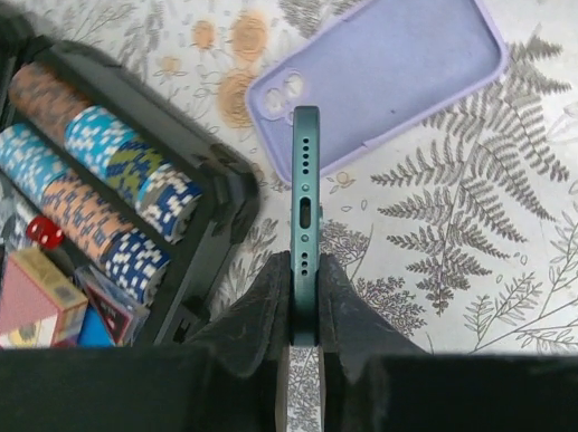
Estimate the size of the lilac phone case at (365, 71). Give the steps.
Actual size ≈ 15.2 cm
Opposite edges: (258, 132), (482, 5)
Size in the image = √((482 − 258)² + (132 − 5)²) = 257 px
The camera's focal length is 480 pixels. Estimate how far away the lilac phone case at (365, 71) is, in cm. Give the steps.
Depth = focal length × actual size / size in the image = 480 × 15.2 / 257 = 28.4 cm
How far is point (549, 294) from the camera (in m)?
0.25
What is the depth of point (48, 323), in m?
0.33
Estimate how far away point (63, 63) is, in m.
0.34
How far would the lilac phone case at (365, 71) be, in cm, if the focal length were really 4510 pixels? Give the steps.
Depth = focal length × actual size / size in the image = 4510 × 15.2 / 257 = 266.7 cm
